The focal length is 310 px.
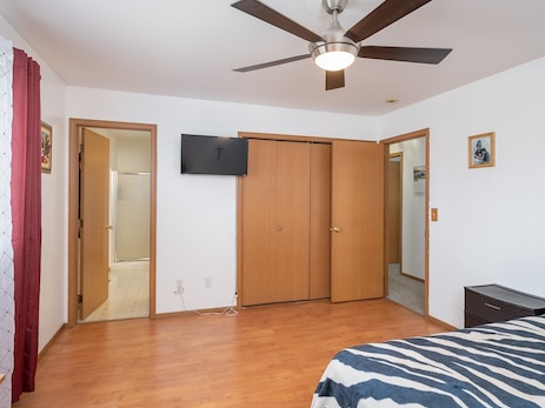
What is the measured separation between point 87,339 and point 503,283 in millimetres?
3768

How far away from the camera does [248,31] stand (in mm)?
1963

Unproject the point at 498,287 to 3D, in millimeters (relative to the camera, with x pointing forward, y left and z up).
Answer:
(2710, -1938, -708)

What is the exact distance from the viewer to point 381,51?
5.26 feet

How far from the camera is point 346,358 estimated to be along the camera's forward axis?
1.55 m

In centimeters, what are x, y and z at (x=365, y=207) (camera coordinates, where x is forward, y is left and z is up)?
(408, -122, -4)

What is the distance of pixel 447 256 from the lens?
10.6ft

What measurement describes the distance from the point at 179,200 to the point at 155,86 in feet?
4.04

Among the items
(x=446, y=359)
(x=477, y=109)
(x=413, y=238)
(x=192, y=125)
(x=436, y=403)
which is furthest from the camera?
(x=413, y=238)

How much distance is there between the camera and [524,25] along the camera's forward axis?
1.87m

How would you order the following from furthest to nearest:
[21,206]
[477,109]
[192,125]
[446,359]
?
[192,125], [477,109], [21,206], [446,359]

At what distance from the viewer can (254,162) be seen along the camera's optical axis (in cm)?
380

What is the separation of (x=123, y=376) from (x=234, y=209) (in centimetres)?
192

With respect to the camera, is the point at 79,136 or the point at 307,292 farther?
the point at 307,292

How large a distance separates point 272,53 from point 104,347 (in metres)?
2.87

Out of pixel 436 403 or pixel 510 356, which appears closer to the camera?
pixel 436 403

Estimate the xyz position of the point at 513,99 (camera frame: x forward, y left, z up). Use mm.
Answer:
(2552, -2014, 879)

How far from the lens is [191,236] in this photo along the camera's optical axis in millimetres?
3567

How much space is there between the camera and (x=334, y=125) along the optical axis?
406cm

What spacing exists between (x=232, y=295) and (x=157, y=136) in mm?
2021

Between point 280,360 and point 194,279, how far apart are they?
4.69 ft

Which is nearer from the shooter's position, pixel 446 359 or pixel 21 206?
pixel 446 359

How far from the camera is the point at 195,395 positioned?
2171mm
